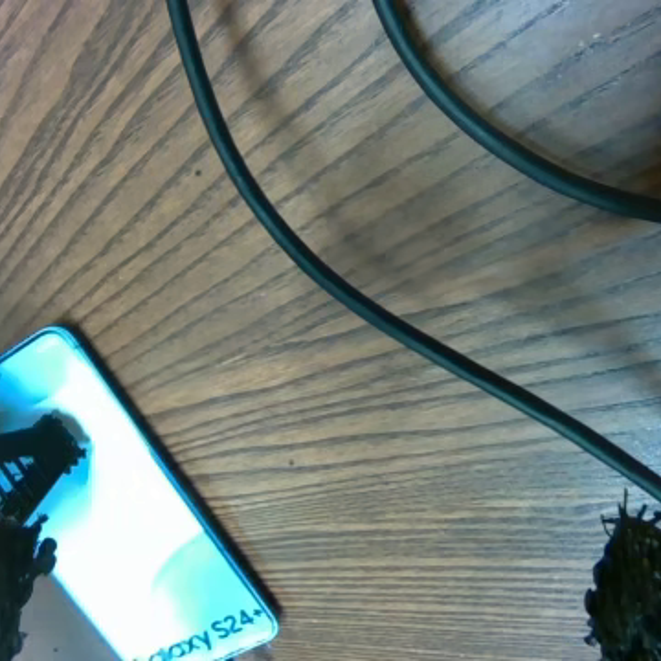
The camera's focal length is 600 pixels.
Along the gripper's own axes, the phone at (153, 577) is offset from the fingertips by 2.9 inches to the left, 5.4 inches down and 4.7 inches forward.
